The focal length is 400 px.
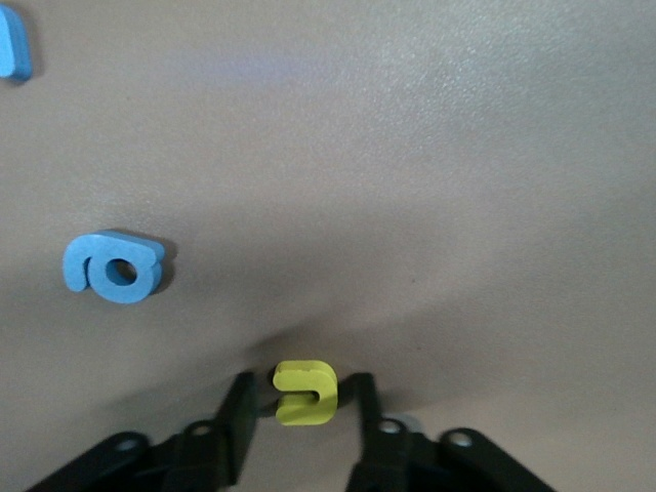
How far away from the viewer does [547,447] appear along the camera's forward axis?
15.8cm

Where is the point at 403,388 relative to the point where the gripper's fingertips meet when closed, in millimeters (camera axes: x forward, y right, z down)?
(-9, 39, -5)

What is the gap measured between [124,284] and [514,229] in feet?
0.463

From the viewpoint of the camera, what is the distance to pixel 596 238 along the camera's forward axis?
0.465 feet

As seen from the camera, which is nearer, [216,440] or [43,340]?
[216,440]

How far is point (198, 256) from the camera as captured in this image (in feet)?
0.478

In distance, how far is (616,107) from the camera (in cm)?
13.3

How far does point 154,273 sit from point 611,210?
0.164m

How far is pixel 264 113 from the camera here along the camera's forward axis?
0.444ft

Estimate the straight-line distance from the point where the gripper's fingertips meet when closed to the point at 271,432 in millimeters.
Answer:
20

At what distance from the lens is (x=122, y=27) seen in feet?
0.429

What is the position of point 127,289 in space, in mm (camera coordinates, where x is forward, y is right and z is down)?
(141, -72, 15)

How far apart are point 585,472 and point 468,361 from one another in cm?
7.0

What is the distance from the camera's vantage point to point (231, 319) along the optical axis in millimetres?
150

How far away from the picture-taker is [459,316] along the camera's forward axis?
0.148m

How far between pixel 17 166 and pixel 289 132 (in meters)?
0.098

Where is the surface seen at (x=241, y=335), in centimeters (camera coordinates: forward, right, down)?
(15.1, -3.4, 3.4)

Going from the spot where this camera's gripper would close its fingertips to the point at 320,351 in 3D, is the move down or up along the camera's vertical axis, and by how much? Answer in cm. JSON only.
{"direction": "up", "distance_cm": 2.0}

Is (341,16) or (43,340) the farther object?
(43,340)

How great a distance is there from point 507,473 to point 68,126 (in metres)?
0.171

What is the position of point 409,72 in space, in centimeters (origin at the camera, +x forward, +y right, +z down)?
(13.2, 2.6, -5.9)

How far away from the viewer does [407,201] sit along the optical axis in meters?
0.140

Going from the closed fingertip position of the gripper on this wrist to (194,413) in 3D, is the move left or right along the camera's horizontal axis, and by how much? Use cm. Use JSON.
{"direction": "left", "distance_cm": 4.4}

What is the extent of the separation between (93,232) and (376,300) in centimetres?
10.7
